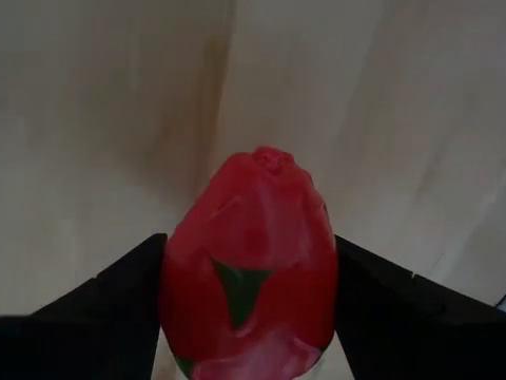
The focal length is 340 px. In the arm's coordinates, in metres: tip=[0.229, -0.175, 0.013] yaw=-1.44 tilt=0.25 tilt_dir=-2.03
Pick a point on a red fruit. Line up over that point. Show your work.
Red fruit: at (248, 276)
Where the gripper would land: (243, 252)
Offset right in the picture ≈ -0.009 m
Offset up in the picture ≈ 0.018 m, ignoring height (the point only appears below the landing spot because of the viewpoint)
Picture right, in the arm's axes = (cos(yaw), sin(yaw)) = (cos(-1.44), sin(-1.44)) = (0.130, -0.991)
Picture up, in the arm's axes = (-sin(yaw), cos(yaw)) = (0.991, 0.130)
Move = offset right · picture right + offset up · picture up = -0.009 · (0.130, -0.991) + 0.018 · (0.991, 0.130) = (0.017, 0.011) m
New position = tip + move = (0.229, -0.175) + (0.017, 0.011) = (0.246, -0.164) m
Length of the move = √(0.017² + 0.011²) = 0.02025 m
Lined up already (within 0.02 m)? 0.02025 ≥ 0.02, so no
